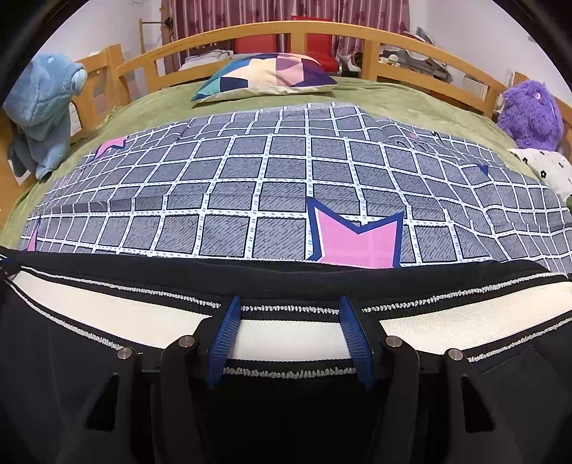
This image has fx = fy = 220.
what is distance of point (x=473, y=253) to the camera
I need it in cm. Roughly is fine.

approx. 14 cm

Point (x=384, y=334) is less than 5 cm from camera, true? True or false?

false

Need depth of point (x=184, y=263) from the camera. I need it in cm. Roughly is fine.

approx. 12 cm

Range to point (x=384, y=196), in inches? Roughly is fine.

approx. 7 in

